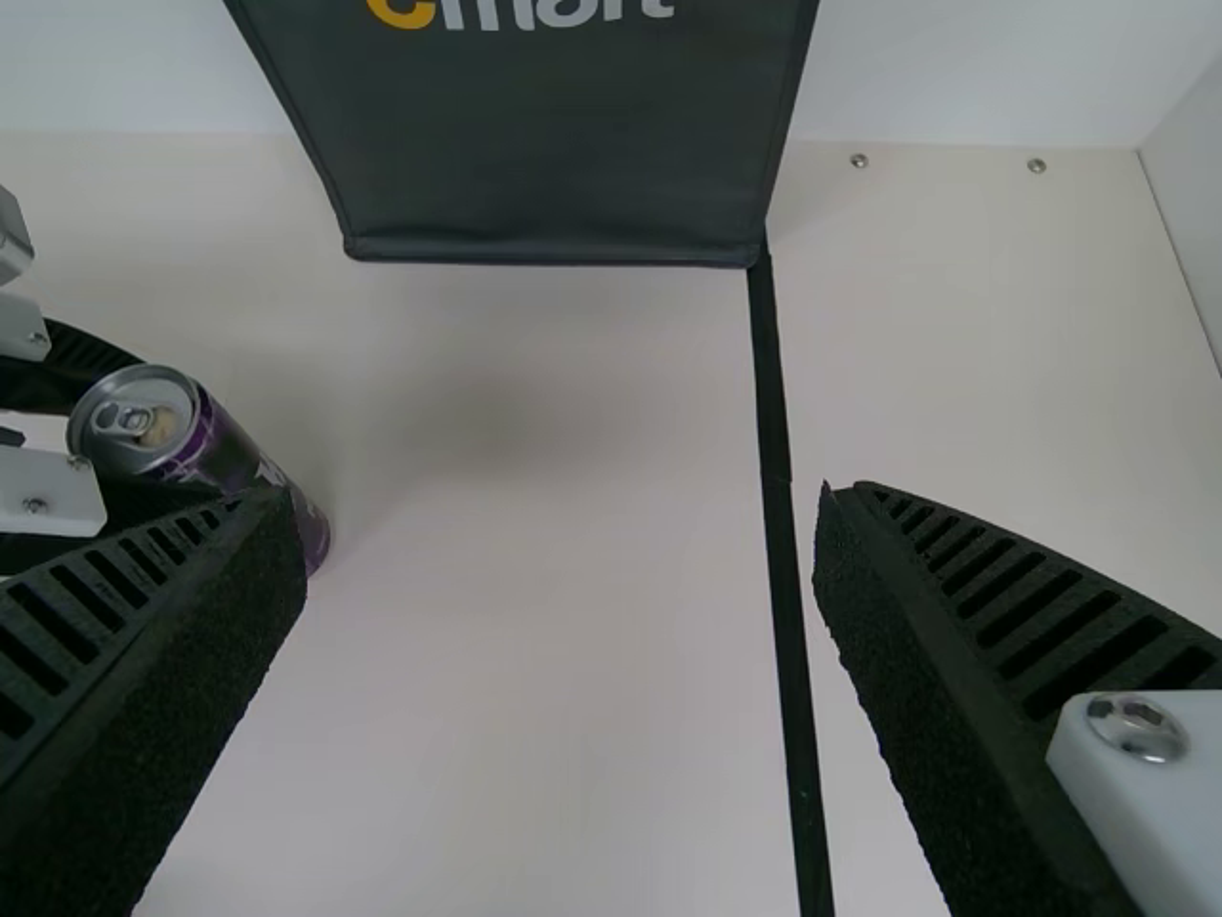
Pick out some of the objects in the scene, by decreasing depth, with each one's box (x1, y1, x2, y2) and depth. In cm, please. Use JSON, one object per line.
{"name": "black emart bag", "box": [225, 0, 817, 266], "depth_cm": 44.5}
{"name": "purple soda can", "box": [67, 365, 330, 575], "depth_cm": 30.1}

